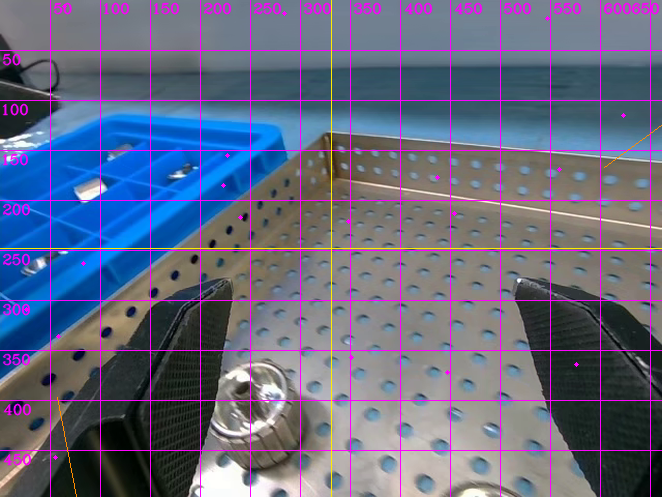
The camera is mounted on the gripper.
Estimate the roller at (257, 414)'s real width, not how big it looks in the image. 3.4 centimeters.
